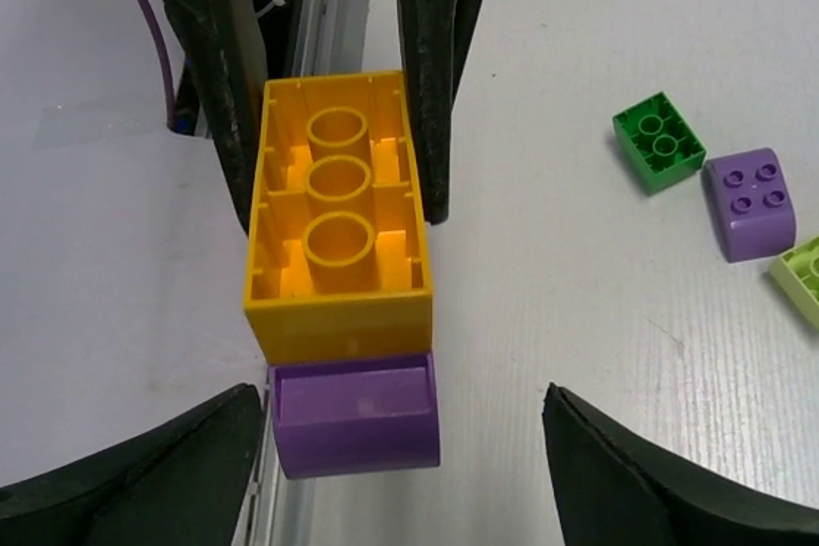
Query: Of the two ends of the x-interval covering the orange brick at column 337, row 211 and the green brick at column 658, row 141, which, left or right, is set by the orange brick at column 337, row 211?
A. right
B. left
Result: B
Query: If the orange brick at column 337, row 211 were nudged slightly to the right in the image, would the gap between it and the green brick at column 658, row 141 in the photo shrink?
A. no
B. yes
Result: B
Query: Considering only the green brick at column 658, row 141 and the purple brick at column 355, row 416, is the green brick at column 658, row 141 in the background or the foreground?
A. the foreground
B. the background
Result: B
Query: If pixel rows were numbered from the bottom of the photo upward, which of the purple brick at column 355, row 416 or the orange brick at column 337, row 211 would sit on a lower-numbered row?
A. the purple brick
B. the orange brick
Result: A
Query: Taking the top-left corner as the origin, which would have the maximum y pixel coordinate, the green brick at column 658, row 141 or the purple brick at column 355, row 416?
A. the green brick
B. the purple brick
Result: B
